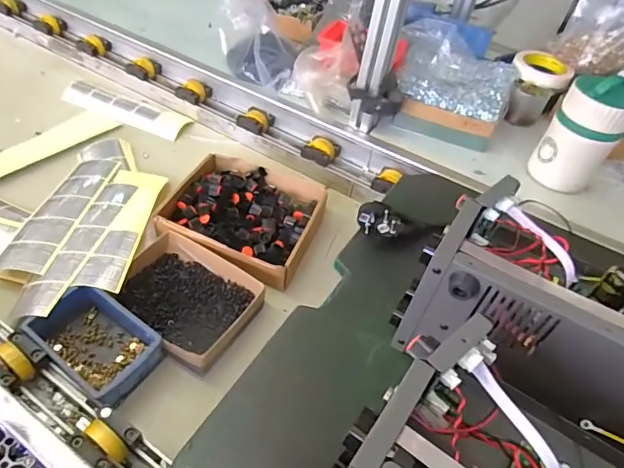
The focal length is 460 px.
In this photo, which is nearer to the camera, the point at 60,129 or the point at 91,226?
the point at 91,226

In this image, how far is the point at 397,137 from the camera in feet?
2.73

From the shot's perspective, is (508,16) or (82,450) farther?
(508,16)

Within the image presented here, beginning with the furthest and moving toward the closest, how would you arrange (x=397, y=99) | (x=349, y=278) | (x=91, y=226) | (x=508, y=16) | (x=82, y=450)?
1. (x=508, y=16)
2. (x=397, y=99)
3. (x=91, y=226)
4. (x=349, y=278)
5. (x=82, y=450)

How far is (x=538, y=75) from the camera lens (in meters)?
0.93

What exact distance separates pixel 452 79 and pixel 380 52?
19.0cm

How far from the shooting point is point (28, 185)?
75.0cm

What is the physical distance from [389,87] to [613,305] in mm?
467

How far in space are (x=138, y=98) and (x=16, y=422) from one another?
0.72 meters

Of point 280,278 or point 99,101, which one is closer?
point 280,278

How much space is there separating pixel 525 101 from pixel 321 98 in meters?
0.38

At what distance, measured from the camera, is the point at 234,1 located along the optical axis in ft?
2.42

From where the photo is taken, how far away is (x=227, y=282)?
0.64m

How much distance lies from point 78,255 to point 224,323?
0.23m

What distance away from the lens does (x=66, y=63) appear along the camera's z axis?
1012 mm

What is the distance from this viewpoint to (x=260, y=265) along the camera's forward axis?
2.051 feet

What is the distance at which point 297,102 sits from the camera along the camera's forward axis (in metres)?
0.87

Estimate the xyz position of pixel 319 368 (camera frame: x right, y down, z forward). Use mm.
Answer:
(7, 144, 498)

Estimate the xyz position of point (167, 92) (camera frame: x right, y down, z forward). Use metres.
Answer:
(-0.303, -0.296, 0.954)

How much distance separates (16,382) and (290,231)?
0.39 metres

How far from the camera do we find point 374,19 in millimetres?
692

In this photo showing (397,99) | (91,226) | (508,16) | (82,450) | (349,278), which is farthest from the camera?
(508,16)

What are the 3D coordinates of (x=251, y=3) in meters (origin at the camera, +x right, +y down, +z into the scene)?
(-0.100, -0.380, 0.761)
